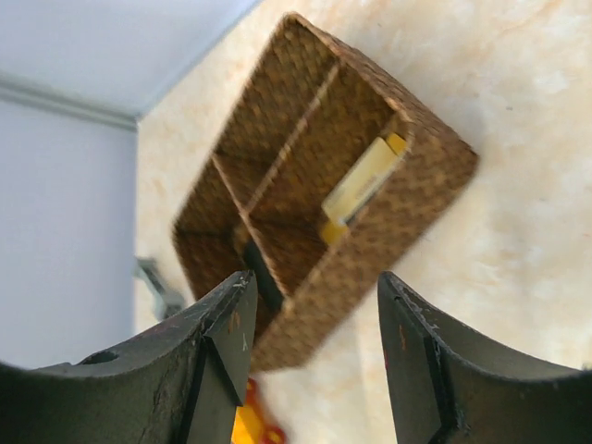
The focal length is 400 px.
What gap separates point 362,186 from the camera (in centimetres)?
34.1

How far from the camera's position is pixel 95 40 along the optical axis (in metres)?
0.596

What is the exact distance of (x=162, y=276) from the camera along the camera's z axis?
2.103 feet

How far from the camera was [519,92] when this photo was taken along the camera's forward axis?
25.6 centimetres

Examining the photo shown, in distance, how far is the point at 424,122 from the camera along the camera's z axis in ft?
0.814

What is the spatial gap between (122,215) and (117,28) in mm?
342

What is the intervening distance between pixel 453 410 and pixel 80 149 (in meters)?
0.831

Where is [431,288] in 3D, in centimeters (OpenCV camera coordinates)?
(10.1, 4.9, 29.1)

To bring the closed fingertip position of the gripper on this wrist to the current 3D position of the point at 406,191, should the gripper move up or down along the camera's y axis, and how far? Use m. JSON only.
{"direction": "up", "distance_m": 0.040}

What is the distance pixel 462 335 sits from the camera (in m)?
0.086

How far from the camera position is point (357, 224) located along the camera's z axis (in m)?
0.252

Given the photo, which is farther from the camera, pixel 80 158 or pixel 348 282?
pixel 80 158

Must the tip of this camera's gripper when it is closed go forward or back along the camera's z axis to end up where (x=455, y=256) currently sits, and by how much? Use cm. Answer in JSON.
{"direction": "forward", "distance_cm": 13.0}

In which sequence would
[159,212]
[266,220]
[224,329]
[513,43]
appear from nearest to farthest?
[224,329] < [513,43] < [266,220] < [159,212]

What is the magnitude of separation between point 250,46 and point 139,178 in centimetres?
36.1

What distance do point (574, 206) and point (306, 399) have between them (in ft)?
0.917

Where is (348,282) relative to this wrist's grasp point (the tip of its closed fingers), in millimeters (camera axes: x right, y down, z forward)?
(32, 24, 149)

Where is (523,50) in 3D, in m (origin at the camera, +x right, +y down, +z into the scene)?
(0.153, -0.116, 0.257)

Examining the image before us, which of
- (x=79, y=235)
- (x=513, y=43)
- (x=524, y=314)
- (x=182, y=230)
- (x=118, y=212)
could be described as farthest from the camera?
(x=118, y=212)

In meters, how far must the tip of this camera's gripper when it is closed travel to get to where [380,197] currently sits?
0.110

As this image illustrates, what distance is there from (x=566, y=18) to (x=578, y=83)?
0.045 metres

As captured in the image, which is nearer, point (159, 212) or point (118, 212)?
point (159, 212)

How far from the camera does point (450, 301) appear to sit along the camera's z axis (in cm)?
27.9

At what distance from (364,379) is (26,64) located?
0.682 metres

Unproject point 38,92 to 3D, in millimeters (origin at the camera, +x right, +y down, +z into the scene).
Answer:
(-439, -221, 712)

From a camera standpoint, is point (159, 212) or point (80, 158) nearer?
point (159, 212)

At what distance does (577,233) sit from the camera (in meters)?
0.223
